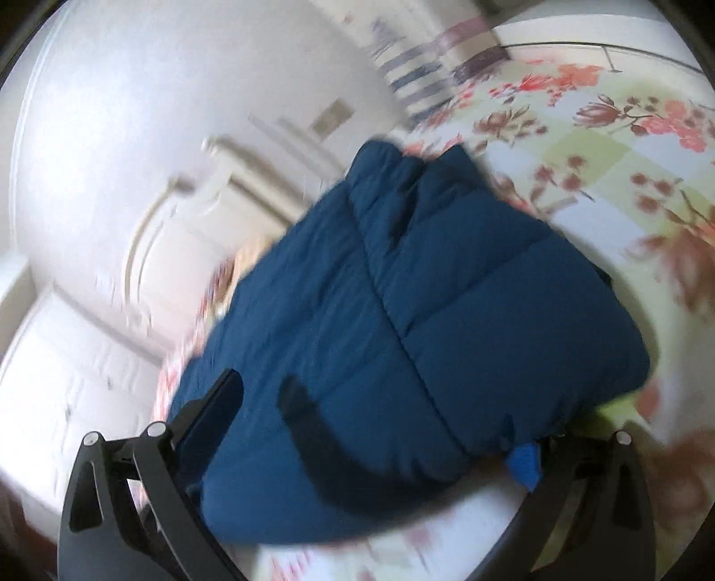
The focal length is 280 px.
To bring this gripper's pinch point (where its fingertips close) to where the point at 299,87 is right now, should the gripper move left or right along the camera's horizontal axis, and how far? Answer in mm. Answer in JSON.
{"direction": "left", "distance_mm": 224}

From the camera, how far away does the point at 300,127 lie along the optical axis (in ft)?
3.132

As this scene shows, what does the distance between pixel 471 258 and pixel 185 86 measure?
132.0cm

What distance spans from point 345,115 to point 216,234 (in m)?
0.807

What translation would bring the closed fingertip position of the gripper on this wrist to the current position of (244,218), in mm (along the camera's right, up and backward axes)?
(-513, 379, -1027)

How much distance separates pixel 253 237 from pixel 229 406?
1258 mm

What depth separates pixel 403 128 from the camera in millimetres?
892

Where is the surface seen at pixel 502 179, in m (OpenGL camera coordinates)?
(0.094, 0.073, -0.150)

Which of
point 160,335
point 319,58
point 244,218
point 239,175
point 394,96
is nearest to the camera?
point 319,58

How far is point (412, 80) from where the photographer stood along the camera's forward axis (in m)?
0.597

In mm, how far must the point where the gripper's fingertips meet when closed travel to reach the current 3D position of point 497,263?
79

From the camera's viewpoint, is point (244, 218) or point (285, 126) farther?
point (244, 218)

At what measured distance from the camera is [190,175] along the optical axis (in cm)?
102.8

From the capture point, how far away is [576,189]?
10.3 cm

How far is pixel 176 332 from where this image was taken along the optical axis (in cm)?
164.8

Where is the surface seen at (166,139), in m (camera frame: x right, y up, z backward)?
(-0.865, 0.702, -0.888)

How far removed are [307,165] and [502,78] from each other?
3.158 ft

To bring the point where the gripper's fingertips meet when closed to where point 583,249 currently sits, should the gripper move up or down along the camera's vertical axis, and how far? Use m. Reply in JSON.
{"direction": "up", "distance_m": 0.056}

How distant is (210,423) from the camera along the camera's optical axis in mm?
76

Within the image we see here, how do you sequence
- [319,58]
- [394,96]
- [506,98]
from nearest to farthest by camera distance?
[506,98]
[319,58]
[394,96]

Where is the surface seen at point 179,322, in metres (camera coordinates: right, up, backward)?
(-1.190, -0.194, -1.578)

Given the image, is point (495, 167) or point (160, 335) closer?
point (495, 167)

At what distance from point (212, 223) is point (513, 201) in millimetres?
1311

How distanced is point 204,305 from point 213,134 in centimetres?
73.7

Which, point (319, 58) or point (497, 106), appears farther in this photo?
point (319, 58)

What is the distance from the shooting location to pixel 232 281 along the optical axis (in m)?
1.086

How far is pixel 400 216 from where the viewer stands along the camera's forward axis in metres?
0.148
